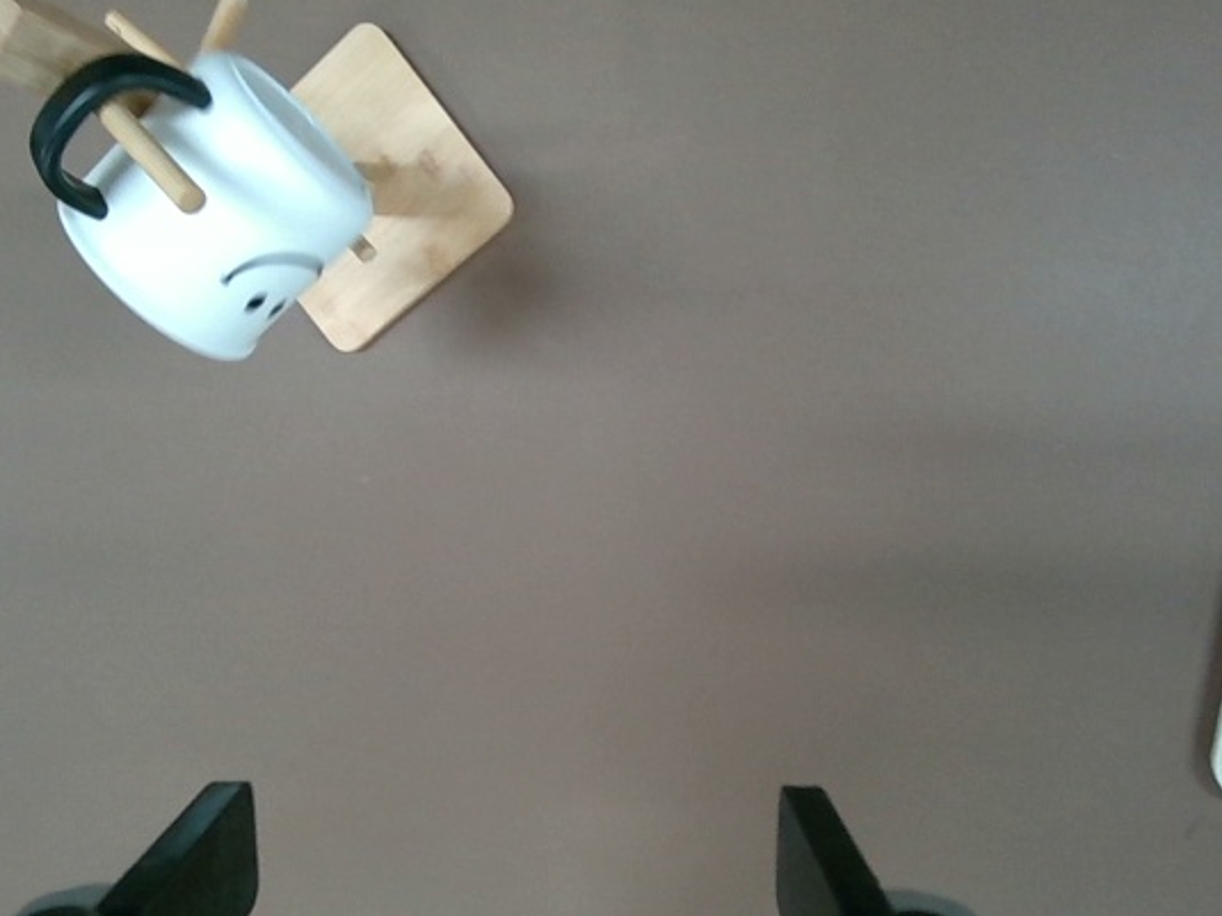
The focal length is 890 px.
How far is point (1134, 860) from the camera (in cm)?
61.4
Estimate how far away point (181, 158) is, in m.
0.312
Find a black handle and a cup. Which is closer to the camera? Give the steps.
Black handle: pixel (113, 76), depth ≈ 29.4 cm
Cup: pixel (213, 272), depth ≈ 32.7 cm
Compare the depths: 29.4 < 32.7
Answer: black handle
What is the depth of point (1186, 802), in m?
0.602
